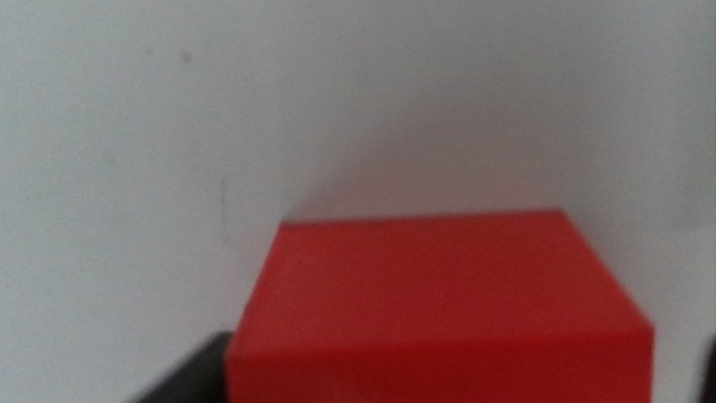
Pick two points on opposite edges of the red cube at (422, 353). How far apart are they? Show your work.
Real size ≈ 5.3 cm
Edge pixels: (227, 353), (652, 353)
Apparent size = 652 - 227 = 425 px
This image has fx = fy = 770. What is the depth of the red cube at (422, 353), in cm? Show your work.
Distance from the camera = focal length * real size / apparent size = 770 * 5.3 / 425 = 9.6 cm
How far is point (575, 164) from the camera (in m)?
0.147
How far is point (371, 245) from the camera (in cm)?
13.4
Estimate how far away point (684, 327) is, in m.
0.158
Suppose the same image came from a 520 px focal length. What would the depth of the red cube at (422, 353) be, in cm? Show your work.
Distance from the camera = focal length * real size / apparent size = 520 * 5.3 / 425 = 6.5 cm
